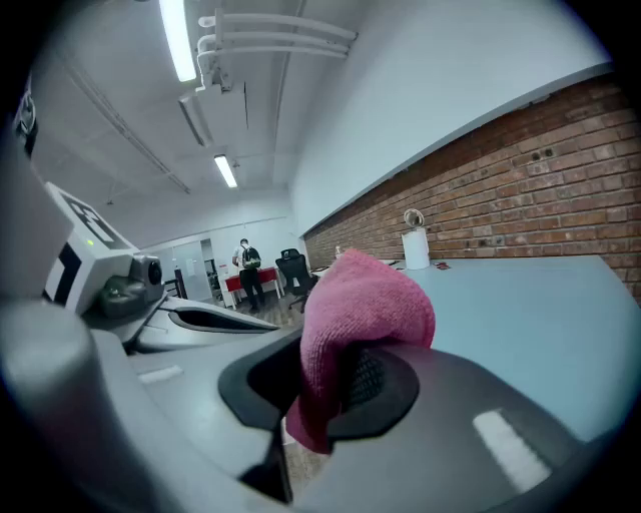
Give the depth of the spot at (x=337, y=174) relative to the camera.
163.4 cm
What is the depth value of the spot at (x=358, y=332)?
6.7 cm
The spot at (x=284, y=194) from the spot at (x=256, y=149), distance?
191.8 cm
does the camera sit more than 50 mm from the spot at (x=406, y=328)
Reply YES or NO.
YES
